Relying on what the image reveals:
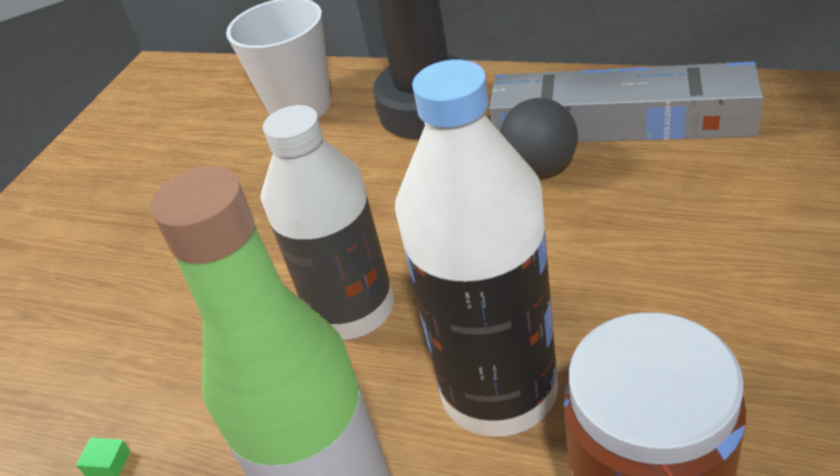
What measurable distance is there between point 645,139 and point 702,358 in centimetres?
32.0

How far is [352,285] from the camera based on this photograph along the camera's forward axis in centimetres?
49.4

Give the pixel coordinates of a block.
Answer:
(103, 457)

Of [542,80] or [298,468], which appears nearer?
[298,468]

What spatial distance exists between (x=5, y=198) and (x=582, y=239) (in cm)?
48.9

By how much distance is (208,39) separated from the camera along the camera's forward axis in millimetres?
2573

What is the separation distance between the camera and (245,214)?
0.896ft

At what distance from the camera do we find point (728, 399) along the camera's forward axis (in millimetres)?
313

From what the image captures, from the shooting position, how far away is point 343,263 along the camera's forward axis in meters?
0.480

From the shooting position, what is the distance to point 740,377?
1.052 ft

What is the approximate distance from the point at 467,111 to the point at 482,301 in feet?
0.307

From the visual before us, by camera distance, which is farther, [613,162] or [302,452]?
[613,162]

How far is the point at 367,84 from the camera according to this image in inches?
29.22

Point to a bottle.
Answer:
[324,225]

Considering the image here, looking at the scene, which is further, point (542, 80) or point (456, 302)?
point (542, 80)

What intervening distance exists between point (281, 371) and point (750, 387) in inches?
10.87

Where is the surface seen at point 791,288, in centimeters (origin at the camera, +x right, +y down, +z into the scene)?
(22.4, 3.0, 49.5)

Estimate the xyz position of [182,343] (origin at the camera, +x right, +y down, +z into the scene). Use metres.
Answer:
(-0.157, 0.070, 0.544)

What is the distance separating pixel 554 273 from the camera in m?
0.536
